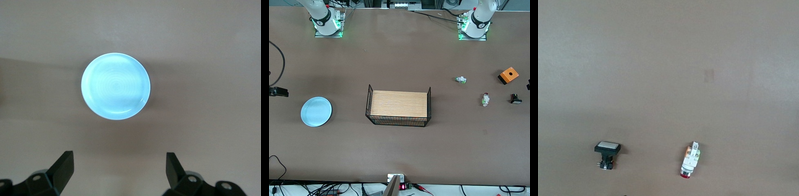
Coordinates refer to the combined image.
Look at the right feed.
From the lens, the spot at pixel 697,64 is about 0.545 m away.
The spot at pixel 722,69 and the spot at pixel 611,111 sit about 0.272 m from each other.
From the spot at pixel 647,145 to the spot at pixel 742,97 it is 0.248 m.
